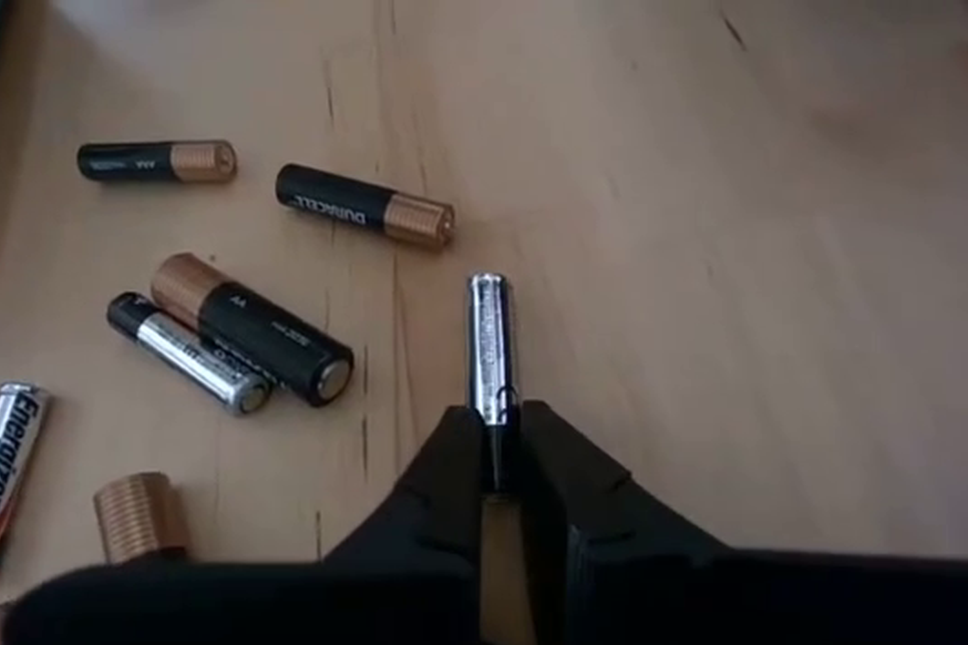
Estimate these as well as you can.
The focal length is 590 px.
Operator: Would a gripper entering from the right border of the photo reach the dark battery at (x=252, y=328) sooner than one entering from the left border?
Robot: no
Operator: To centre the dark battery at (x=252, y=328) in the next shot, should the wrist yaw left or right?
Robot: left
